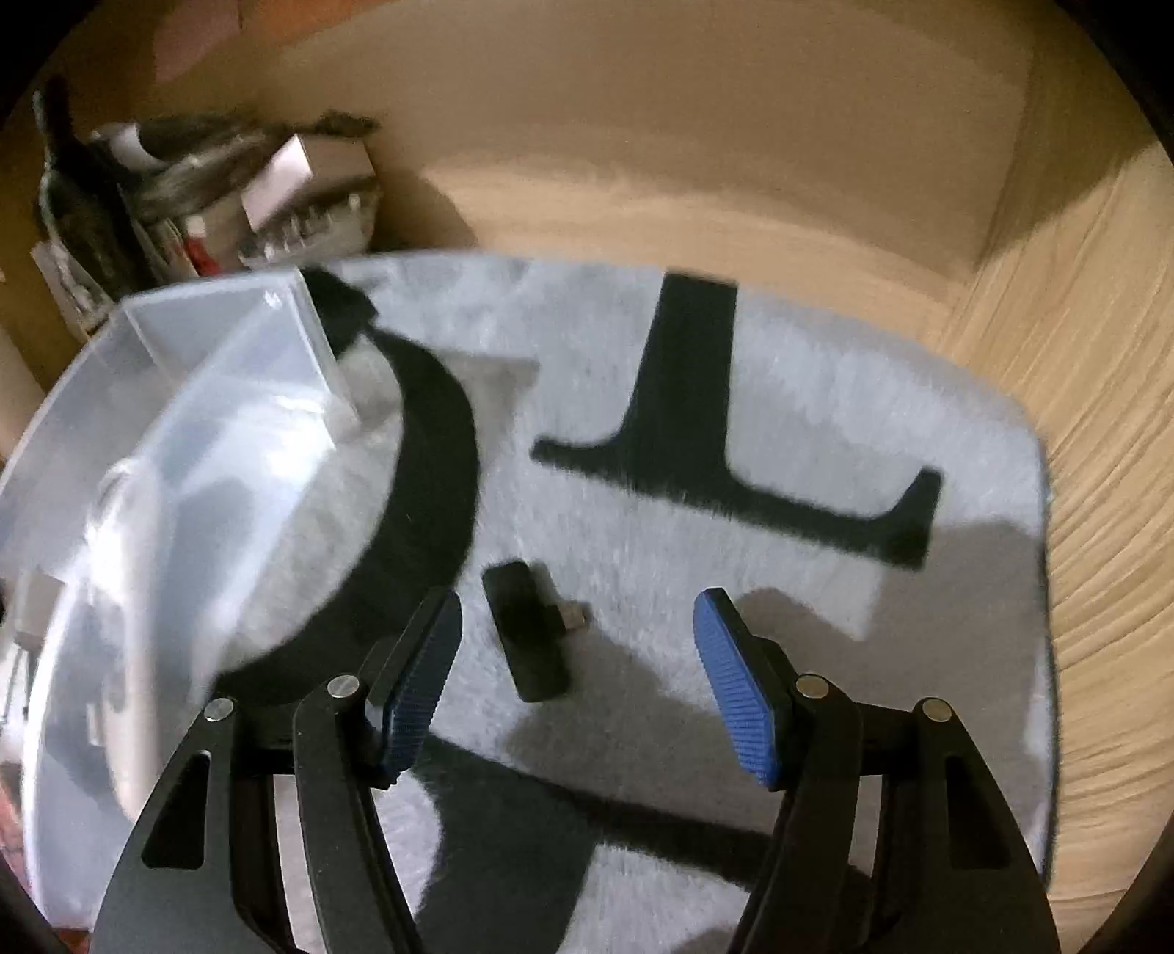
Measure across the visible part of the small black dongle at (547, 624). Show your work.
True size ≈ 2.7 cm
Endpoints: (499, 639), (584, 613)
Apparent size = √((584 − 499)² + (639 − 613)²) = 89 px
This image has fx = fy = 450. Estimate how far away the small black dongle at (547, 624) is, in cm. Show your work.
Distance from the camera = focal length × true size / apparent size = 450 × 2.7 / 89 = 13.7 cm
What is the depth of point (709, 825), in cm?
9.6
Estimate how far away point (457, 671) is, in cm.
12.5
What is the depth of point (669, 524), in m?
0.153
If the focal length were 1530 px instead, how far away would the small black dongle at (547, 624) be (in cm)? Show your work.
Distance from the camera = focal length × true size / apparent size = 1530 × 2.7 / 89 = 46.4 cm
